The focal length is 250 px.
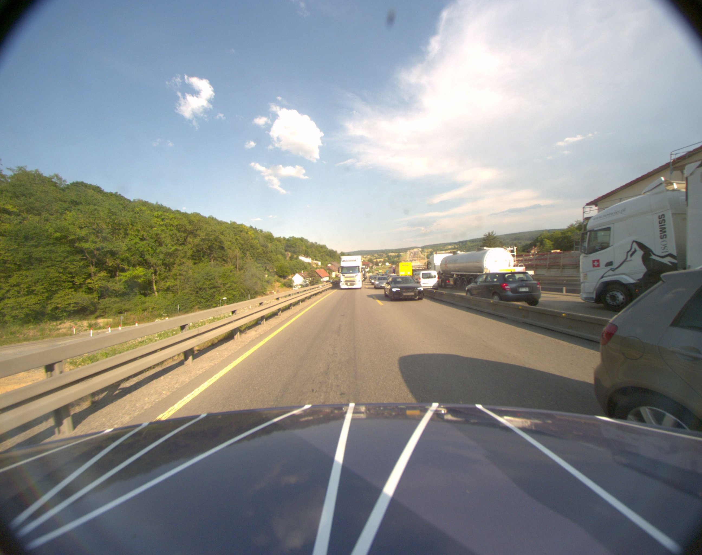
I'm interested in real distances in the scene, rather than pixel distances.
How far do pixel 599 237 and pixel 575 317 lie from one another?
30.5 feet

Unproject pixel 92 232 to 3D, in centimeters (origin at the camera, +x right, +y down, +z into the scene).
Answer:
(-5517, -1009, 5227)

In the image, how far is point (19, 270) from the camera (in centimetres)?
4200

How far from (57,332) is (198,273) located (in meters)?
25.0

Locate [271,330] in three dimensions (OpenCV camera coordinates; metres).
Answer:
(-2.66, 1.64, 8.13)

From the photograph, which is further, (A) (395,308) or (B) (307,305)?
(B) (307,305)

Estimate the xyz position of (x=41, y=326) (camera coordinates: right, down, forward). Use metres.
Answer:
(-53.42, 8.00, 42.39)

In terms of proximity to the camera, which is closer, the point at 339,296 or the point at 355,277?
the point at 339,296

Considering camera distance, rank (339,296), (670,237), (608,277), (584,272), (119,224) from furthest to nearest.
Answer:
(119,224), (339,296), (584,272), (608,277), (670,237)

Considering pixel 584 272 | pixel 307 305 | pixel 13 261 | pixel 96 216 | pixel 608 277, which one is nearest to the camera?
pixel 608 277

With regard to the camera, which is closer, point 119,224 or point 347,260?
point 347,260

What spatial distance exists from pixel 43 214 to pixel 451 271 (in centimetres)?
8529

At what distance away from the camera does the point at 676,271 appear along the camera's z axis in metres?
6.99

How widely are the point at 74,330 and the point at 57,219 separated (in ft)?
71.5

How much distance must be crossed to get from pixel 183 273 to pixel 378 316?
216ft

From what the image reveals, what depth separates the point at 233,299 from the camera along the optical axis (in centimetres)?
6949

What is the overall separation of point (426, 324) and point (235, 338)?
571cm

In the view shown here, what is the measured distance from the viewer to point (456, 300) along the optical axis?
457 inches

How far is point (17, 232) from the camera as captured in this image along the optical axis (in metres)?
40.2

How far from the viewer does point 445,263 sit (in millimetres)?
24147

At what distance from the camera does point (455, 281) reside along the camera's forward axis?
2149 cm

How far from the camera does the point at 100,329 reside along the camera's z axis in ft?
146

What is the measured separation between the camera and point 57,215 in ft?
156
